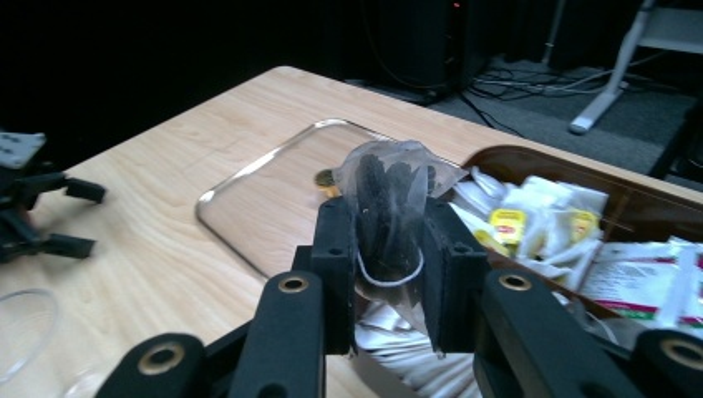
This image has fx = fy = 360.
The point at <609, 75> sits 1768 millimetres from the camera.
Of the point at <446, 25> and the point at <382, 247>, the one nearer the lens is the point at <382, 247>.
The tea bag near <388, 208> has a depth from the camera of 99 millimetres.
How much farther the point at <327, 232> is than the point at <556, 314> from the camera: 24 millimetres.
The point at <546, 115> is at a depth of 1581 millimetres.
The point at <340, 339> has a depth from the camera of 79 millimetres.
Measured point to point, the point at <340, 339> and the point at <446, 25> are 1675 millimetres apart.
